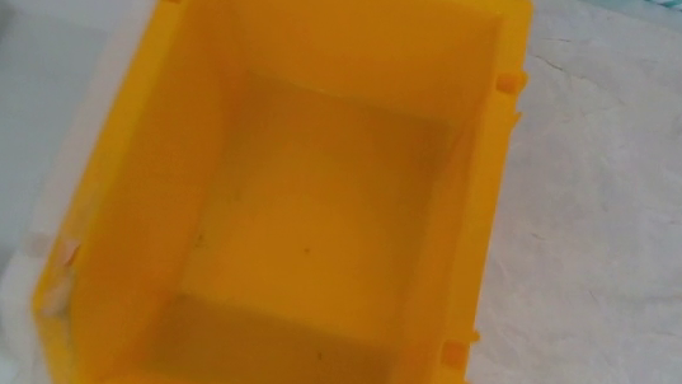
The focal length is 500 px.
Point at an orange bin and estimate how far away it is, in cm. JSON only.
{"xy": [278, 219], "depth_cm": 22.5}
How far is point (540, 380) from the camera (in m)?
0.22
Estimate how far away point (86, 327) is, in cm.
15.0
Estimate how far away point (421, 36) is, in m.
0.19
